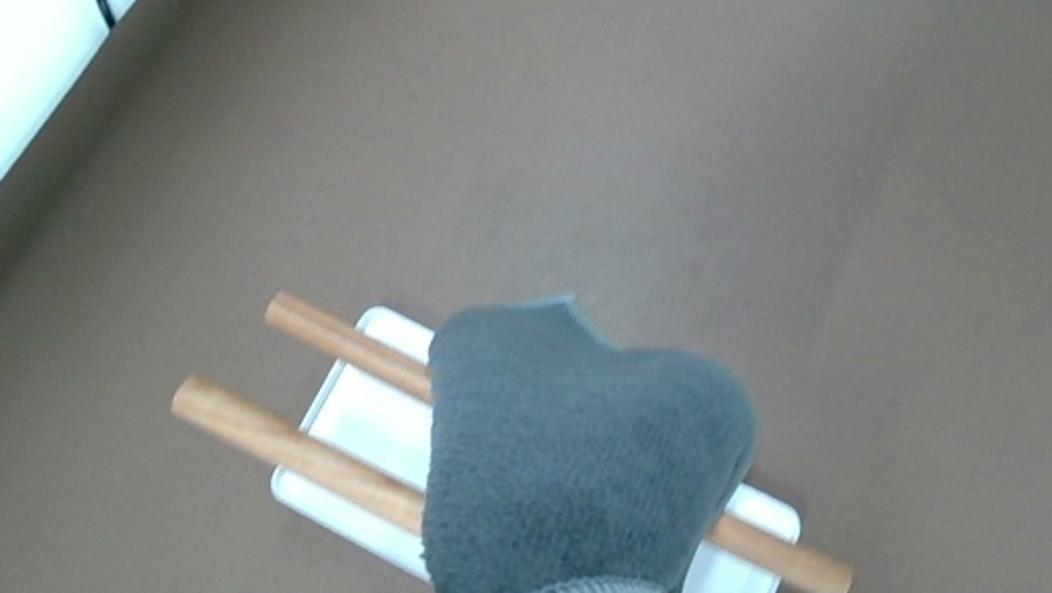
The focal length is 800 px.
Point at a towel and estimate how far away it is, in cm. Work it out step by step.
Location: (587, 458)
Endpoints: (423, 522), (704, 533)
Apparent size = sqrt((704 - 423)^2 + (533 - 522)^2) = 281 px
Real size: about 6.0 cm
Depth = focal length * real size / apparent size = 800 * 6.0 / 281 = 17.1 cm
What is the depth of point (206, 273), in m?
0.425
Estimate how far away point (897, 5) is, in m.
0.454
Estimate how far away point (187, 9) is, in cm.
46.7
